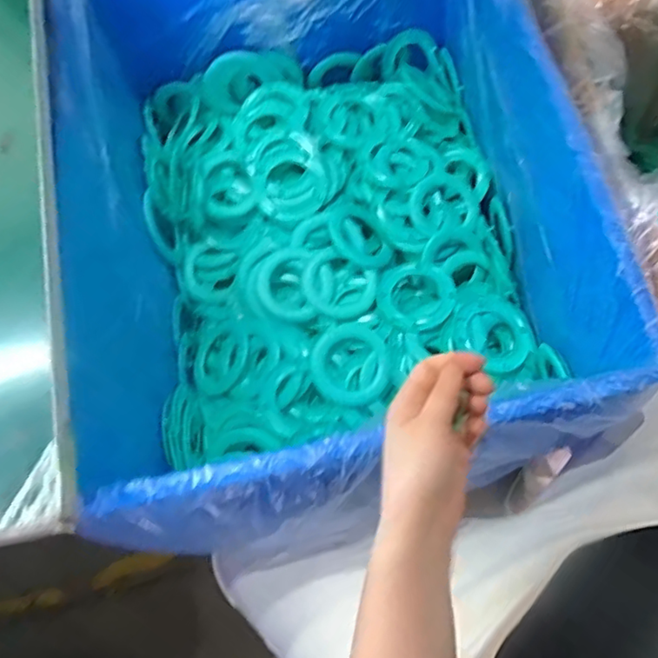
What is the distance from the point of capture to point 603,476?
0.522 meters

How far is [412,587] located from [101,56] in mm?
770

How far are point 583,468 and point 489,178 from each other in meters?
0.466

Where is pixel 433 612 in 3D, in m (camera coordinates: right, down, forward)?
(0.063, 0.167, 0.344)

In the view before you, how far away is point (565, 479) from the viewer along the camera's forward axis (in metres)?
0.545

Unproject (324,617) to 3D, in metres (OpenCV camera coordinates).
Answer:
(-0.001, 0.256, 0.532)

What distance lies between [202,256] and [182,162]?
140 millimetres

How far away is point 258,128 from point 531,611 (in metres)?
0.741

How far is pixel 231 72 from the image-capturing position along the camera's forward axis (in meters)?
0.911

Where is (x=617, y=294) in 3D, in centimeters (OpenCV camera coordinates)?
(27.3, -3.3, 52.0)

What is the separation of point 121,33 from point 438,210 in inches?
19.94

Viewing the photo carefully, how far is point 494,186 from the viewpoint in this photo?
2.694 ft

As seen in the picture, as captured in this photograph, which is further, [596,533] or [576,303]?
[576,303]

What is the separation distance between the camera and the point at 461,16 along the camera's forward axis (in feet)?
2.644

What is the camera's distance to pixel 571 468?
55.3 cm

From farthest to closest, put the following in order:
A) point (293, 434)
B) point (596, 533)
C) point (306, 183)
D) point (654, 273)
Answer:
point (306, 183) → point (293, 434) → point (654, 273) → point (596, 533)

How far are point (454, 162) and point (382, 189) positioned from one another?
0.137 metres

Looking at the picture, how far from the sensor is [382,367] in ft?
2.540

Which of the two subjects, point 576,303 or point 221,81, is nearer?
point 576,303

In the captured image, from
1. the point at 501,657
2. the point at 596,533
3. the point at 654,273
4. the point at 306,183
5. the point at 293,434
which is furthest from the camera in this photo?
the point at 306,183

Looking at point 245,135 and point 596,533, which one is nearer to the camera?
point 596,533

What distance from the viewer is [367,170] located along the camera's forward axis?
84.3 cm

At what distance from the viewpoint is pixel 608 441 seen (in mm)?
550
